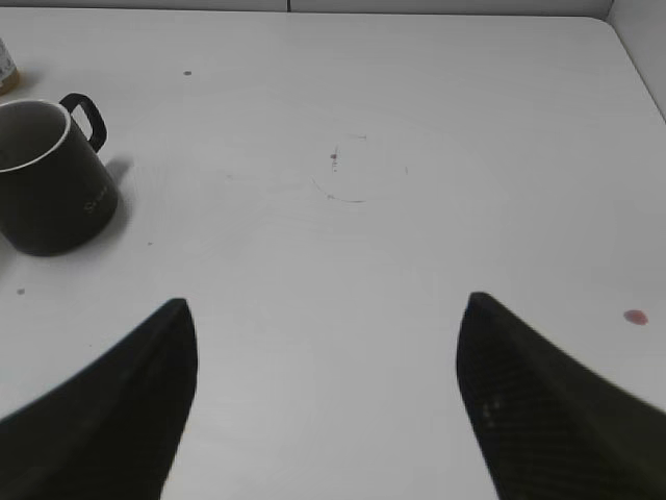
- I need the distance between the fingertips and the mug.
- Roughly 0.311 m
